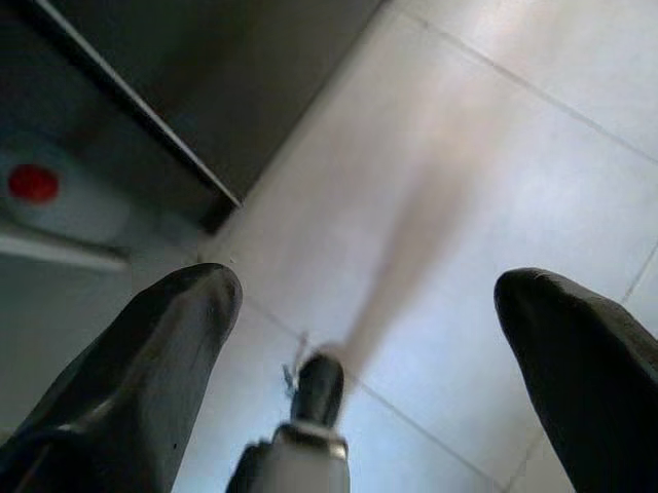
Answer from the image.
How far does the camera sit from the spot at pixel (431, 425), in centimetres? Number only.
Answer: 64.4
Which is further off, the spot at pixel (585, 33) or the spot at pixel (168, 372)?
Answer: spot at pixel (585, 33)
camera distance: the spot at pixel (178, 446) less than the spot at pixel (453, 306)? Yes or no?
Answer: Yes
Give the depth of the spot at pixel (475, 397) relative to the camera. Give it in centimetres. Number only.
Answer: 64.8
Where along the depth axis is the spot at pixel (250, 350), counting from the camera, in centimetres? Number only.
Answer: 67.2
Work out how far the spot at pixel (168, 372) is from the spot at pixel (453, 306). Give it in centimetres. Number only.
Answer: 65.2
